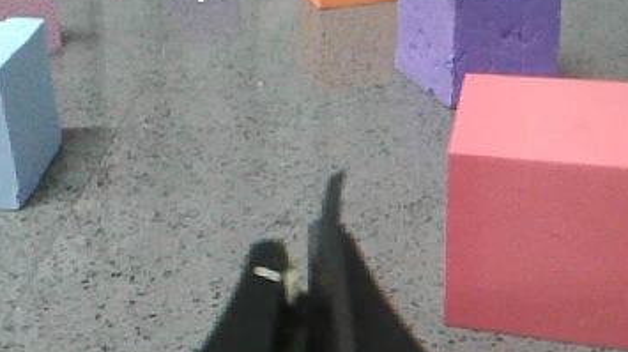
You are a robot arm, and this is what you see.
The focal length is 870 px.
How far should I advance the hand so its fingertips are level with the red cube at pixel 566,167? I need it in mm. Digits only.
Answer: 115
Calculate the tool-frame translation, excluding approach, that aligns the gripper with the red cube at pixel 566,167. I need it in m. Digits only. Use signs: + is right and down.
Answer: +0.072, +0.038
